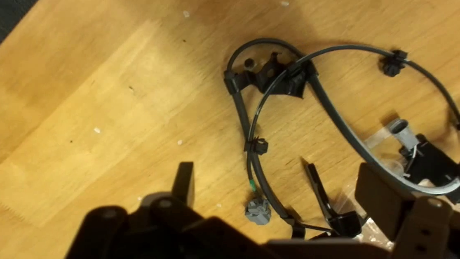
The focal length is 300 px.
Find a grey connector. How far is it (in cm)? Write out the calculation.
Location: (258, 209)
Edge pixels: (245, 211), (270, 211)
Size in pixels = 270 - 245 = 25 px
Real size ≈ 2.8 cm
Distance = focal length × real size / size in pixels = 300 × 2.8 / 25 = 33.6 cm
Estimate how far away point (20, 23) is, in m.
0.255
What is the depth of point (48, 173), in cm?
31.8
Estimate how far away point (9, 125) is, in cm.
29.5
